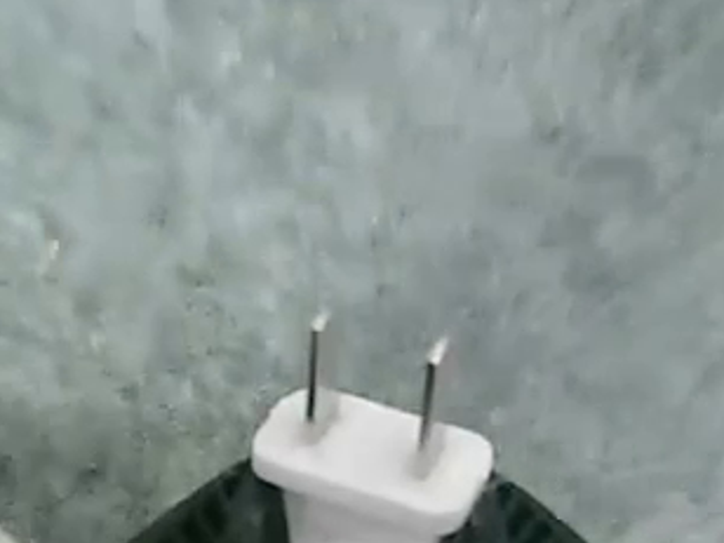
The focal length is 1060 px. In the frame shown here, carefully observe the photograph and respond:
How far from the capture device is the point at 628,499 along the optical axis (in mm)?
198

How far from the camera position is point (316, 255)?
16.8cm

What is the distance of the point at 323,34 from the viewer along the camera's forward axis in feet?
0.526

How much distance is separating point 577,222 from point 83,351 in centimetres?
8.4

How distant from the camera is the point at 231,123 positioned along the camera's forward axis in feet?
0.523

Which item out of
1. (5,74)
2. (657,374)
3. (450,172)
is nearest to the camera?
(5,74)

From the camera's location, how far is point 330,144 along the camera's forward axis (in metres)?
0.165

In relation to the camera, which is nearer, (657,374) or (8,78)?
(8,78)

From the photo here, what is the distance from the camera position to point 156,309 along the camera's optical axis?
6.39 inches

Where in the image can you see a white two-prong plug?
(372, 454)

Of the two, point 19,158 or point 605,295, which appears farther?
point 605,295

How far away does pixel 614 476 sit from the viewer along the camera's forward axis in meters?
0.196

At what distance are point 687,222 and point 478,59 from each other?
0.051m

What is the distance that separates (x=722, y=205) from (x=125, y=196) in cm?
10.5

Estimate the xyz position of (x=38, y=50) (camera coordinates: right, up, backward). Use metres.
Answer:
(-0.044, 0.030, -0.149)

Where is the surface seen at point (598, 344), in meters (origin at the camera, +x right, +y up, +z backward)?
(0.043, -0.013, -0.188)

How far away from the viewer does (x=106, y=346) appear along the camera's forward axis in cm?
16.1

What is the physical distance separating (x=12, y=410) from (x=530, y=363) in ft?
0.279
